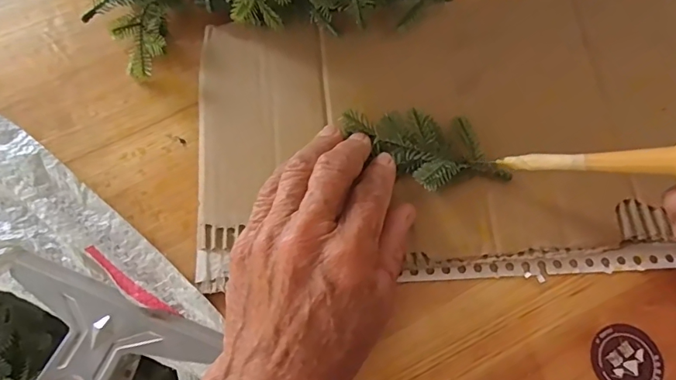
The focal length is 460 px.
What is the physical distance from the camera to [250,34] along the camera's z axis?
0.292m

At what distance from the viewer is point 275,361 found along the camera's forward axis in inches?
7.63

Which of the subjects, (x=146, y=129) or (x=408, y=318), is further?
(x=146, y=129)

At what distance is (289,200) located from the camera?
0.711ft

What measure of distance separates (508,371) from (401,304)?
0.061 m

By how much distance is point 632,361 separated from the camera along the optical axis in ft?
0.746

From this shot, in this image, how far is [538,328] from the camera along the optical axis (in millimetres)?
235

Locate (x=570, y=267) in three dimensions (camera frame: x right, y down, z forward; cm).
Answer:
(12.4, 4.1, 24.5)

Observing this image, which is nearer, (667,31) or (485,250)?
(485,250)

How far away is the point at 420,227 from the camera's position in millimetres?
250

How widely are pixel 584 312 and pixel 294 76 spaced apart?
207 mm

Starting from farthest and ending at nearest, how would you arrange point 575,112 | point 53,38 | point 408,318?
point 53,38 → point 575,112 → point 408,318

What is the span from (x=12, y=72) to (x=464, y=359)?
0.324 m

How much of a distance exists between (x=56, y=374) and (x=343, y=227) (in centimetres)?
15.9

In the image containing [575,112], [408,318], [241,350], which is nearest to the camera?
[241,350]

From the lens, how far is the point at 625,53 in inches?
11.04

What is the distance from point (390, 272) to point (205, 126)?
0.455ft

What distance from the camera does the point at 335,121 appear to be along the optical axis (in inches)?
10.62

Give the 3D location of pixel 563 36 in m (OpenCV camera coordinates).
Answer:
(0.141, -0.096, 0.289)

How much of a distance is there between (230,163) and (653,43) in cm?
26.7

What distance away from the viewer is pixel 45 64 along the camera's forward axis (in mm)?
299

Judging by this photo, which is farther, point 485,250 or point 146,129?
point 146,129

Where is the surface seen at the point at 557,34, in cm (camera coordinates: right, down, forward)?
(13.8, -9.8, 29.0)
